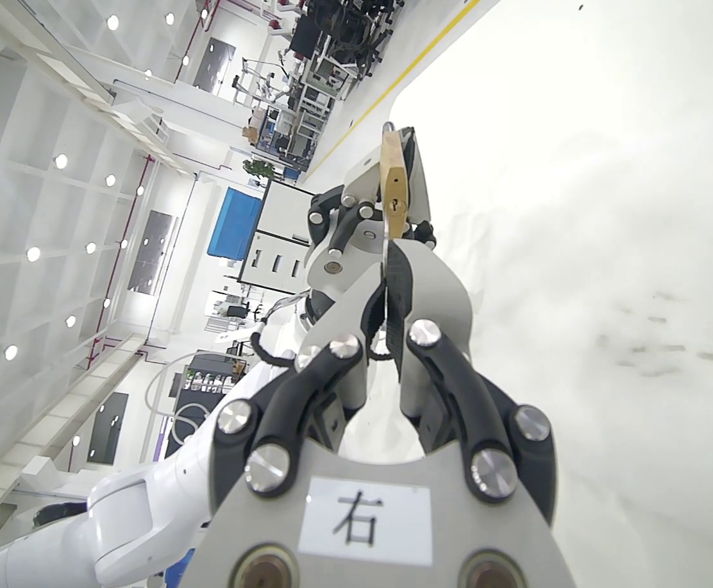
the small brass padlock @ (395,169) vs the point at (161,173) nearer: small brass padlock @ (395,169)
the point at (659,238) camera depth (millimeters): 139
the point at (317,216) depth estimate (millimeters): 193
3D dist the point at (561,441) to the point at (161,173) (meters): 6.47
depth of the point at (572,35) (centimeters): 20
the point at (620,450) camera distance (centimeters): 14
